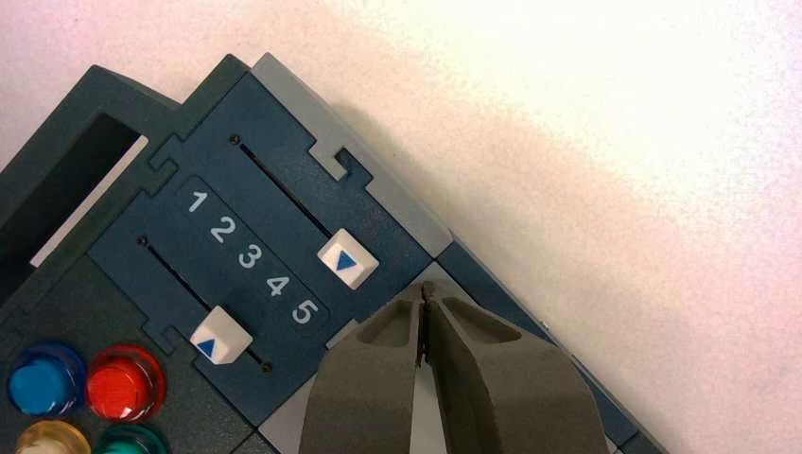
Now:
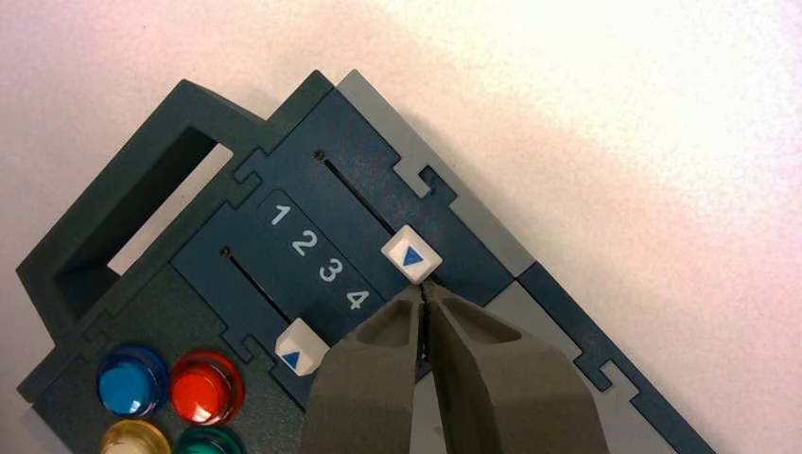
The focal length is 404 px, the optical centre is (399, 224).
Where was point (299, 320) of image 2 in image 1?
[218, 307]
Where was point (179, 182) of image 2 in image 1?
[101, 173]
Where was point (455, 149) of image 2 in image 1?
[395, 139]
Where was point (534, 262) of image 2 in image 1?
[452, 241]
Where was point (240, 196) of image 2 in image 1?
[157, 183]
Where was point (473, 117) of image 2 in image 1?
[412, 107]
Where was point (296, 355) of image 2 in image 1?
[211, 342]
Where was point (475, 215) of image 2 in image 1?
[392, 196]
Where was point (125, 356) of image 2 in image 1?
[39, 353]
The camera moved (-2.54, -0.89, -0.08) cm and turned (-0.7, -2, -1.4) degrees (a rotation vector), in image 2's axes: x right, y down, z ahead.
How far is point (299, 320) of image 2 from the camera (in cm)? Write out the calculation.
In image 1: (218, 307)
Lens distortion: small
Corrected for the turn = (218, 307) rotated by (0.7, 2, 1.4) degrees = (233, 296)
Disparity in x = 233 - 299 = -66 px
Pixels from centre = 233 - 399 = -166 px
Depth = (focal length * move right - pixels from centre * move ahead) / disparity = (404 * (-2.54) - (-166) * (-0.08)) / (-66) = (-1026.16 - 13.28) / (-66) = -1039.44 / (-66) = 15.7 cm
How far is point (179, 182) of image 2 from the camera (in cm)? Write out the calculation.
In image 1: (101, 173)
Lens distortion: small
Corrected for the turn = (101, 173) rotated by (0.7, 2, 1.4) degrees = (123, 162)
Disparity in x = 123 - 179 = -56 px
Pixels from centre = 123 - 399 = -276 px
Depth = (focal length * move right - pixels from centre * move ahead) / disparity = (404 * (-2.54) - (-276) * (-0.08)) / (-56) = (-1026.16 - 22.08) / (-56) = -1048.24 / (-56) = 18.7 cm
